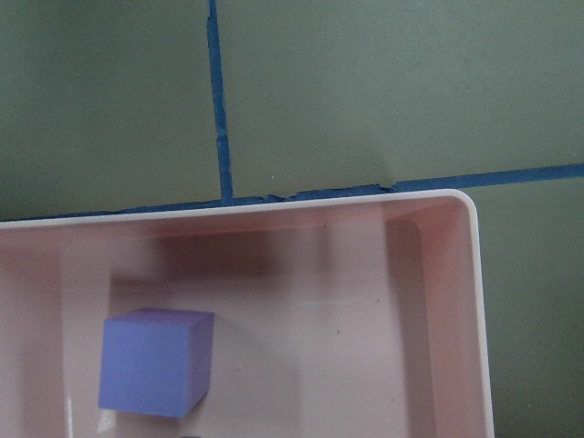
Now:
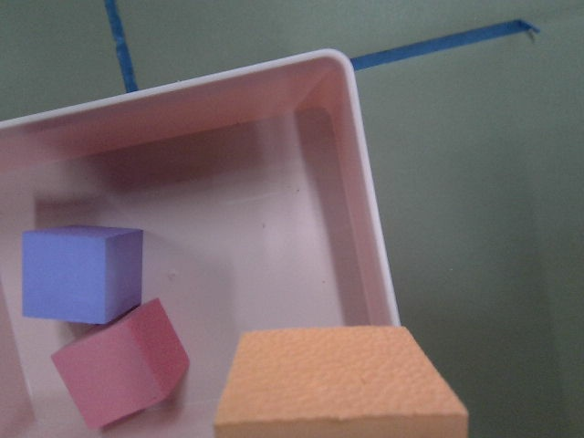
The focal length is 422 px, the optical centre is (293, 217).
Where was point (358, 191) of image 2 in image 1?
[455, 322]
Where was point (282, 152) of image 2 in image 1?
[366, 260]
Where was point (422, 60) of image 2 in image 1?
[517, 188]
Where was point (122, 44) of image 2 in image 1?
[223, 135]
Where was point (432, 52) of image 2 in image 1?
[529, 182]
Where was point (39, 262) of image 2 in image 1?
[117, 348]
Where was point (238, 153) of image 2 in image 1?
[322, 255]
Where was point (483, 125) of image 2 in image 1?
[575, 260]
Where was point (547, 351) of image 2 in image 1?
out of view
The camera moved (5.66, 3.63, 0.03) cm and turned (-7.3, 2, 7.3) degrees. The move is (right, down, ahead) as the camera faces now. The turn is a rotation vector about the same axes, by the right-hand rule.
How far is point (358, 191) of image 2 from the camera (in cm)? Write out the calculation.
Match in image 1: (455, 322)
Lens distortion: small
With the camera's turn undone = (455, 322) rotated by (7.3, -2, -7.3) degrees = (444, 246)
Parallax in x = 444 - 358 = 86 px
Pixels from centre = 444 - 293 = 151 px
Depth = (focal length * move right - pixels from centre * move ahead) / parallax = (422 * 5.66 - 151 * 0.03) / 86 = (2388.52 - 4.53) / 86 = 2383.99 / 86 = 27.7 cm
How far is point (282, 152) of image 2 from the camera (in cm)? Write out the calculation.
Match in image 1: (366, 260)
Lens distortion: small
With the camera's turn undone = (366, 260) rotated by (7.3, -2, -7.3) degrees = (352, 198)
Parallax in x = 352 - 282 = 70 px
Pixels from centre = 352 - 293 = 59 px
Depth = (focal length * move right - pixels from centre * move ahead) / parallax = (422 * 5.66 - 59 * 0.03) / 70 = (2388.52 - 1.77) / 70 = 2386.75 / 70 = 34.1 cm
